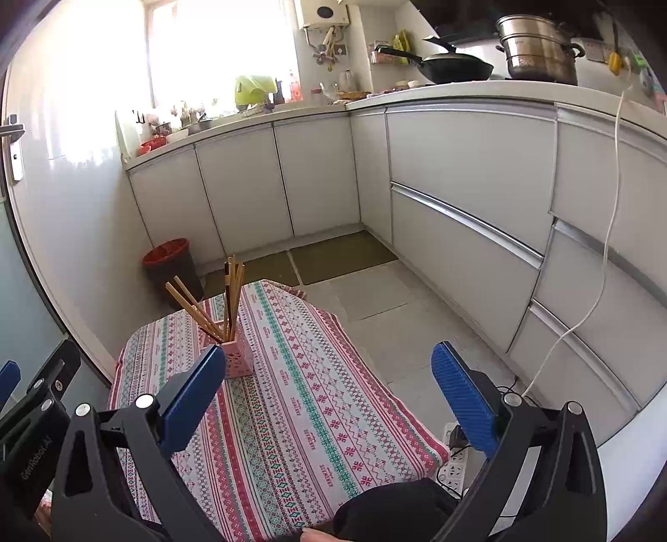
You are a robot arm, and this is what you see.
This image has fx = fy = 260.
the point at (477, 455) z distance from camera: 446 millimeters
farther from camera (the point at (347, 79) vs the point at (192, 210)): the point at (347, 79)
farther from lens, the point at (182, 205) or the point at (214, 439): the point at (182, 205)
the point at (384, 357) or the point at (369, 96) in front: the point at (384, 357)
distance from the point at (214, 439) to the point at (182, 205): 1166 millimeters
